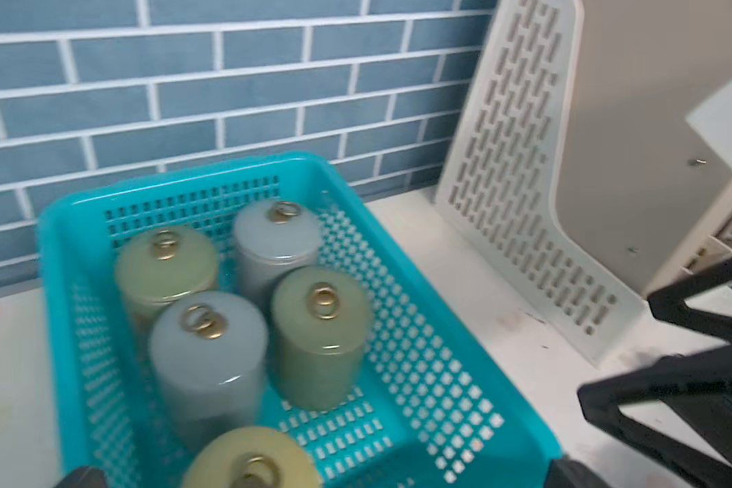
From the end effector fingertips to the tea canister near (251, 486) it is 0.179 metres.
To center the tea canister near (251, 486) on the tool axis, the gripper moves 0.040 metres to the left and 0.146 metres down.
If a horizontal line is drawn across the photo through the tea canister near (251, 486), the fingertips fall above it.
